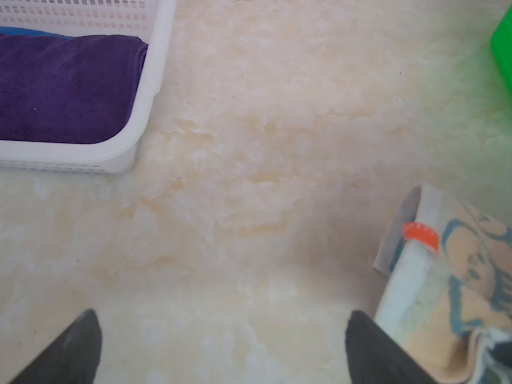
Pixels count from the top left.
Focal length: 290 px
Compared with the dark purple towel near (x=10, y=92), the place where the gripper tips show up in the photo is lower.
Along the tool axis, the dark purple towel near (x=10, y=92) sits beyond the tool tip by 245 millimeters.
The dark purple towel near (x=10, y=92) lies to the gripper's left.
